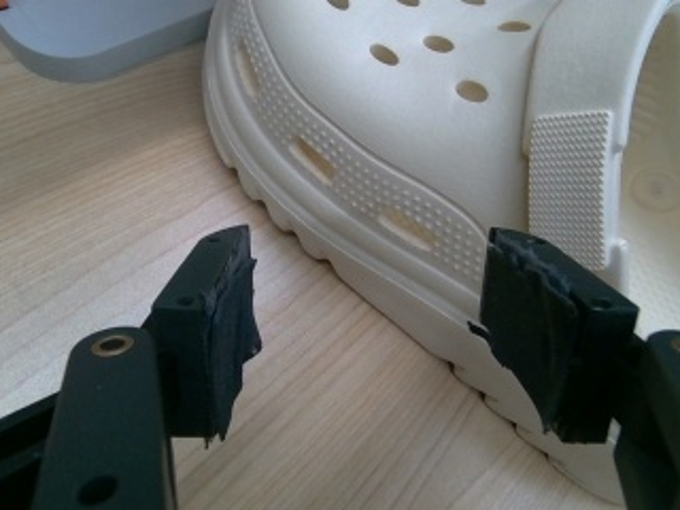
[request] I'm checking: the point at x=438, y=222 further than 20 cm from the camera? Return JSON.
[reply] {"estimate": false}
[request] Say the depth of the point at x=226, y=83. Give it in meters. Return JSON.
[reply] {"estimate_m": 0.155}
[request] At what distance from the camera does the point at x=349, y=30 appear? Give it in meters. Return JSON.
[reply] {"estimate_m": 0.136}
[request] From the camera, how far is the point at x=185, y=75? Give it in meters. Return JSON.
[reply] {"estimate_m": 0.185}
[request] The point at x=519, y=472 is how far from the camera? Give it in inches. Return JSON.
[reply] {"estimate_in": 6.4}
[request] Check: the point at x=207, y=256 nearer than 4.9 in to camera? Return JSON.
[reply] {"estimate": true}
